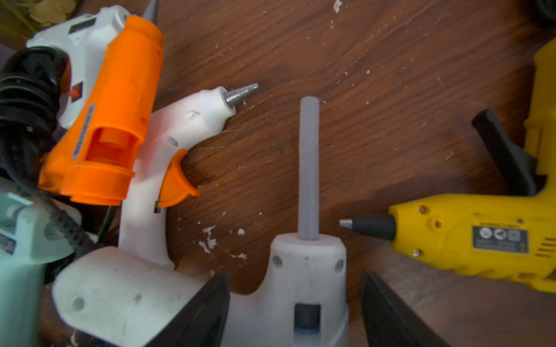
What distance is the point at (99, 143) from the camera at? Reply in plain English. Close to 4.2 in.
Find how much deeper the orange trigger at (175, 186) is than the yellow gun at (481, 237) in this image. Reply in plain English. 2.1 in, approximately.
Which is the more faraway one, the point at (155, 209) or the point at (74, 297)? Reply in plain English. I think the point at (155, 209).
Work out how far the orange gun at (111, 120) is from the camera's viewpoint. Reply in plain English. The camera is 4.2 in from the orange gun at (111, 120).
Of the point at (137, 115) and the point at (203, 328), which is a longer way from the camera? Reply in plain English. It's the point at (137, 115).
Tell me the distance from the viewpoint to the point at (345, 260). Reply in plain English. 3.6 in.
From the viewpoint of this shot, is the point at (210, 97) under 11 in away? Answer yes or no. yes
Estimate the real-world distance between the orange trigger at (175, 186) and the yellow gun at (481, 237). Reply in plain English. Looks like 7.1 in.
